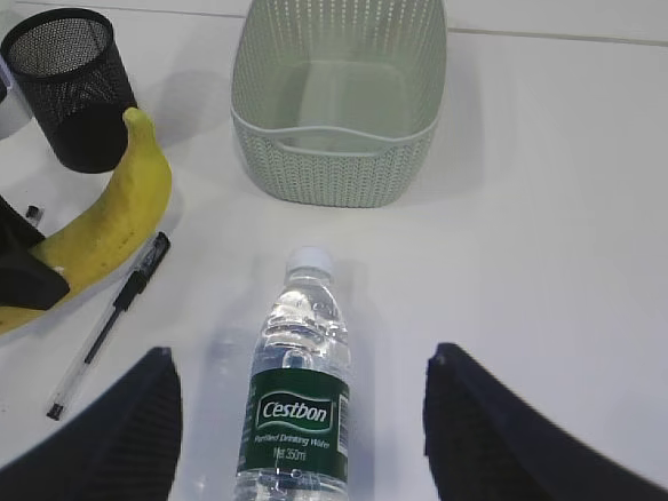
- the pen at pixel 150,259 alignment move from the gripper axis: left 106 mm; down 111 mm
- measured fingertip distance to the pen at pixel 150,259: 320 mm
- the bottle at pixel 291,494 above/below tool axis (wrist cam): down 158 mm
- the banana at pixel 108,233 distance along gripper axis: 217 mm
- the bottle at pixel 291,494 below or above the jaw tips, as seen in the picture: below
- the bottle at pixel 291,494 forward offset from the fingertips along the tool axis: 106 mm
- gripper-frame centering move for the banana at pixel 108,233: left 112 mm; down 62 mm
